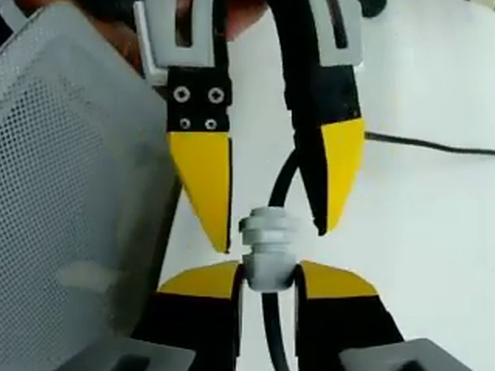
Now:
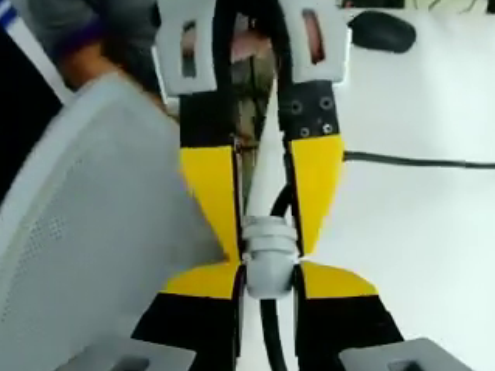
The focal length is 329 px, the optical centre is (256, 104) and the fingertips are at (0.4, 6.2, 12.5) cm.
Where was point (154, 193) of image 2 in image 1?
[100, 134]
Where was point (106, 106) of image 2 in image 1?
[56, 36]
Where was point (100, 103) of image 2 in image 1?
[51, 33]
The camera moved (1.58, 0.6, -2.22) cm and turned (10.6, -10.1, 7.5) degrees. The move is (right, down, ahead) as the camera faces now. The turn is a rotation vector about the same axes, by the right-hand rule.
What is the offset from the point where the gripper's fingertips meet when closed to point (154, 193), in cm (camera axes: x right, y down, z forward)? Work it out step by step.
Same point in image 1: (100, 134)
Lens distortion: too large to triangulate
Depth ≈ 28.2 cm
Right of the camera ≈ -9.3 cm
Down from the camera ≈ 8.1 cm
Offset = (right, down, depth) − fingertips = (-9.3, 8.1, 28.2) − (0.4, 6.2, 12.5) = (-9.7, 1.9, 15.7) cm
Between the fingers? no
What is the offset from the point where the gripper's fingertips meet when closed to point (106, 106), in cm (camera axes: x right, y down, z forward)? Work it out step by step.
Same point in image 1: (56, 36)
Lens distortion: too large to triangulate
Depth ≈ 25.2 cm
Right of the camera ≈ -12.4 cm
Down from the camera ≈ 0.1 cm
Offset = (right, down, depth) − fingertips = (-12.4, 0.1, 25.2) − (0.4, 6.2, 12.5) = (-12.8, -6.1, 12.7) cm
Between the fingers? no
